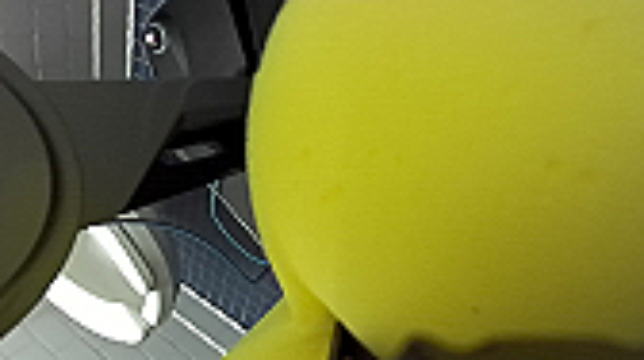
- estimated depth of the surface at column 101, row 292 (millimetres): 785
- estimated depth of the surface at column 128, row 312 (millimetres): 771
- estimated depth of the surface at column 124, row 312 (millimetres): 775
- estimated depth of the surface at column 132, row 277 (millimetres): 715
- estimated depth of the surface at column 178, row 51 (millimetres): 594
- estimated depth of the surface at column 97, row 266 (millimetres): 758
- lens-to-surface at column 136, row 189 distance (millimetres): 184
